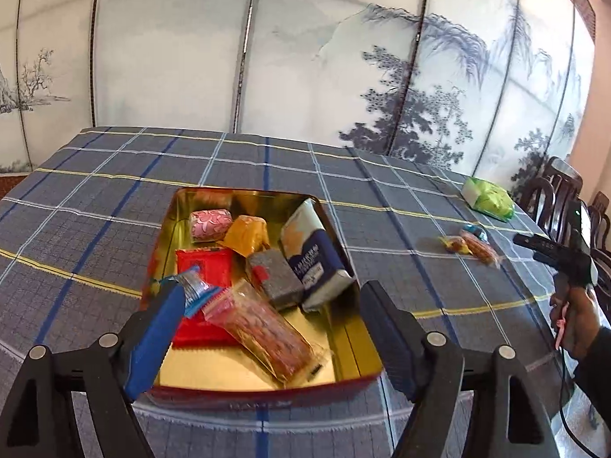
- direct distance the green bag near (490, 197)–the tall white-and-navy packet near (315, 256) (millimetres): 526
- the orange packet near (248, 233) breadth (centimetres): 5.2
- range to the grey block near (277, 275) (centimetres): 25.5
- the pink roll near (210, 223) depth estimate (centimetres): 30.9
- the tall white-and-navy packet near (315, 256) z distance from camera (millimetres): 267
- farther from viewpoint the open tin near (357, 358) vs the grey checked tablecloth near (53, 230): grey checked tablecloth
